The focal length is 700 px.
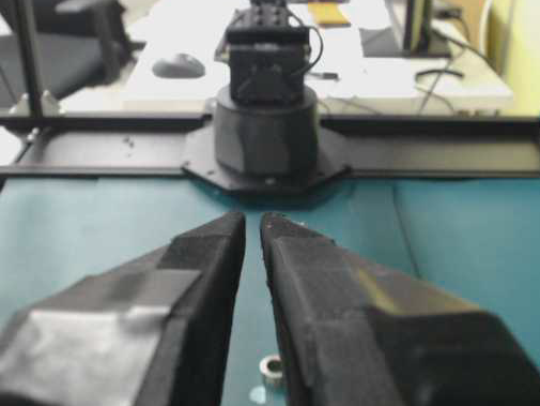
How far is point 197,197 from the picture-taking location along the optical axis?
2.380 feet

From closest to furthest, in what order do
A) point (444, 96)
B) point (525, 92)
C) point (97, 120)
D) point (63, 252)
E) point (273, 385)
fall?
point (273, 385), point (63, 252), point (97, 120), point (444, 96), point (525, 92)

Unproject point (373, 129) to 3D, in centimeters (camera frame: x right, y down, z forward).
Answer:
(12.7, -9.0, 85.2)

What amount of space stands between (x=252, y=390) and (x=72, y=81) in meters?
1.386

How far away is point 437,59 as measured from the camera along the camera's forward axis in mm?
1188

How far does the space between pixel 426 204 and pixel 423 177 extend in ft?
0.182

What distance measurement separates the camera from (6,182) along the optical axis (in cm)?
75.2

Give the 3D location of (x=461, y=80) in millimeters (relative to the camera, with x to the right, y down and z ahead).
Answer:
(303, -193, 1102)

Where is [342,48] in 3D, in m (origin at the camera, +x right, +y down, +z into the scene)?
(0.128, -0.272, 1.228)

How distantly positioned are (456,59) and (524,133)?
1.213 ft

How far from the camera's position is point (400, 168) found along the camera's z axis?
773mm

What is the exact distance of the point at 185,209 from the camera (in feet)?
2.316

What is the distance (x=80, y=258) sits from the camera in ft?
2.071

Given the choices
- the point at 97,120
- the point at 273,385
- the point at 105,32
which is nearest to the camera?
the point at 273,385

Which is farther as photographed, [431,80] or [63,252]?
[431,80]

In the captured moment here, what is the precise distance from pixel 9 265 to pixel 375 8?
42.21 inches

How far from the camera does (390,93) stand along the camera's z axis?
3.423 feet

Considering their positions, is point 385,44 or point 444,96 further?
point 385,44

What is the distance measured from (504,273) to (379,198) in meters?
0.158

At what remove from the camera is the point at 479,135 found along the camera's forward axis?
2.790 feet

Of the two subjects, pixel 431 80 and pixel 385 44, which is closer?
pixel 431 80

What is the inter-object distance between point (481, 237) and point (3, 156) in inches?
23.76

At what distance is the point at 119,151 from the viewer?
2.712ft
